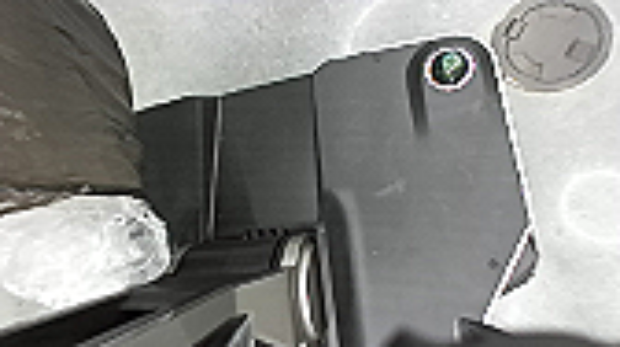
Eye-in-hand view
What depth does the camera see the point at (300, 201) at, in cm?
roughly 47.0cm
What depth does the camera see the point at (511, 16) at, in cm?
roughly 64.6cm
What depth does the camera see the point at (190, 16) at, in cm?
roughly 84.4cm
